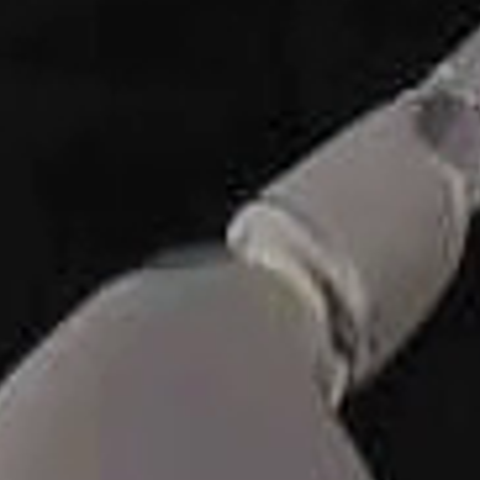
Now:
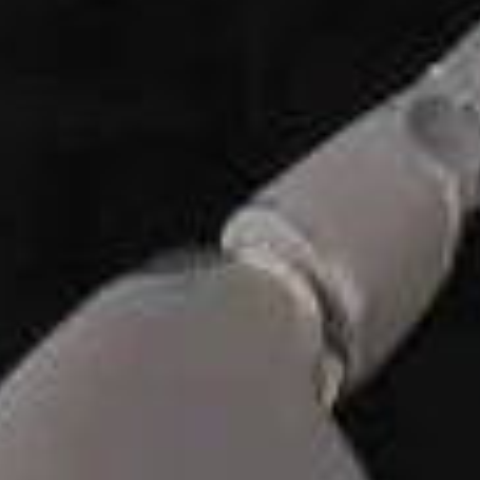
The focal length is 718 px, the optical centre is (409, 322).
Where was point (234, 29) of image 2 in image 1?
[286, 17]
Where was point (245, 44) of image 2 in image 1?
[297, 32]
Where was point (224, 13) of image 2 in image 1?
[275, 1]
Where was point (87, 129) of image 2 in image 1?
[141, 117]
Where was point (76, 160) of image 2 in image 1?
[132, 149]
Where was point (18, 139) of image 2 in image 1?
[73, 129]
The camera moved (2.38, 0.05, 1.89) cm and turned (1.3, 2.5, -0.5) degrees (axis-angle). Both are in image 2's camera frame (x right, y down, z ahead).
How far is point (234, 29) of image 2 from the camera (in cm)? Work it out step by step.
Match in image 1: (286, 17)
Lens distortion: too large to triangulate
Depth: about 79.0 cm
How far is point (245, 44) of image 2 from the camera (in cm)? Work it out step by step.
Match in image 1: (297, 32)
Lens distortion: too large to triangulate
Depth: about 78.2 cm
